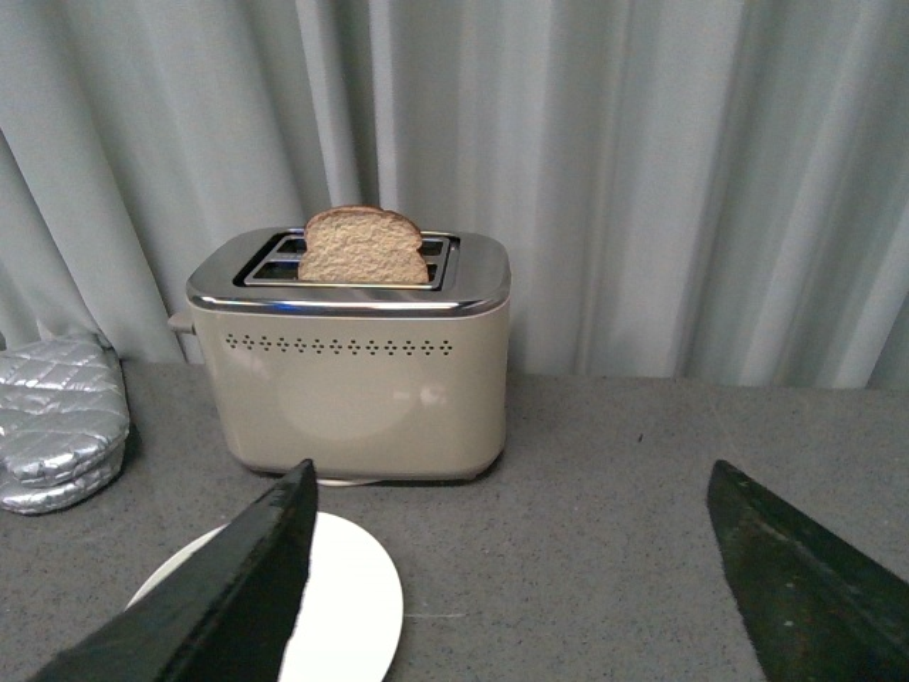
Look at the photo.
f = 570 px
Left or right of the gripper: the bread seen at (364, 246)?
left

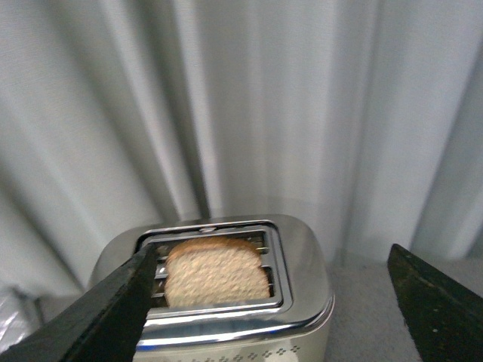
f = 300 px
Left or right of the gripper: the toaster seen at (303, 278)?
right

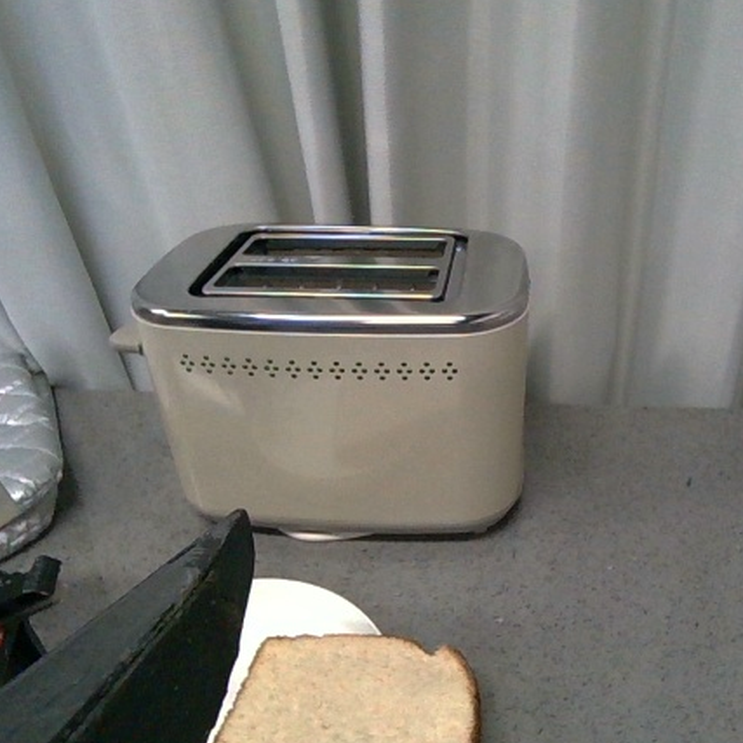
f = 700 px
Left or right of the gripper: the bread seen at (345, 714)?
left

